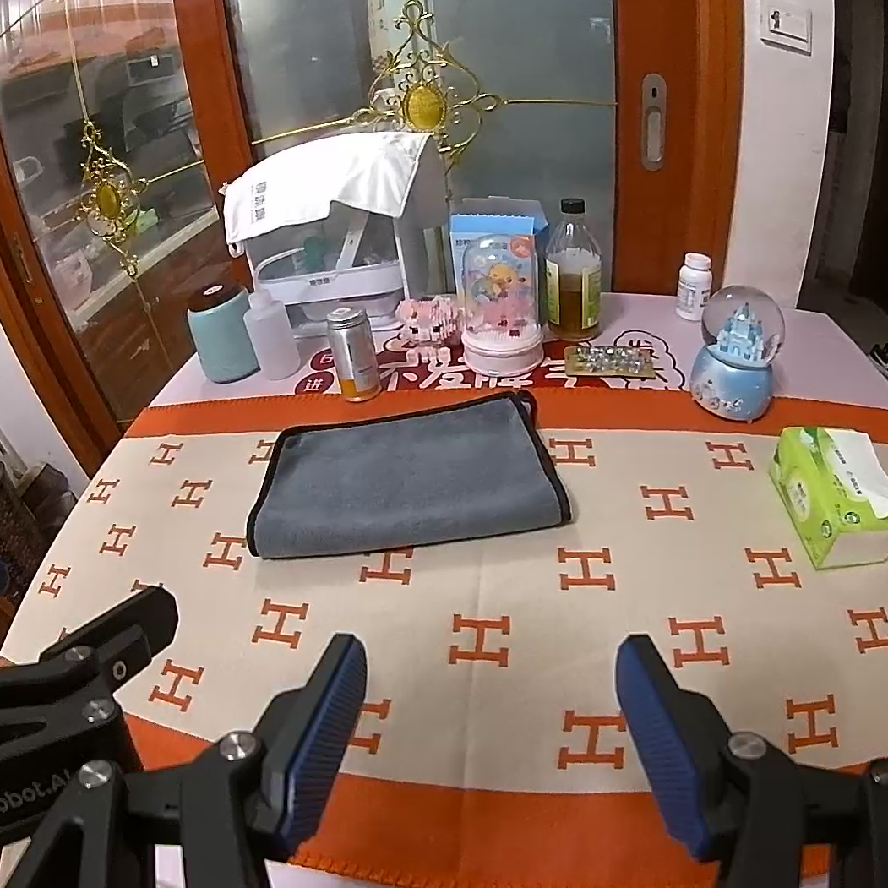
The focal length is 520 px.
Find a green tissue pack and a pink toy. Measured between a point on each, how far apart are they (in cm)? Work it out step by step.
Green tissue pack: pixel (847, 509), depth ≈ 37.9 cm
Pink toy: pixel (429, 322), depth ≈ 63.9 cm
Difference across the image ≈ 46.3 cm
Depth difference = 63.9 − 37.9 = 26.0 cm
Distance = √(difference across the image² + depth difference²) = √(46.3² + 26.0²) = 53.1 cm
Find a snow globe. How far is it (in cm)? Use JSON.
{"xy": [743, 322], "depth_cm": 49.5}
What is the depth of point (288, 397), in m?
0.65
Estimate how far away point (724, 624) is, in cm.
38.5
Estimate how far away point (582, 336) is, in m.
0.69
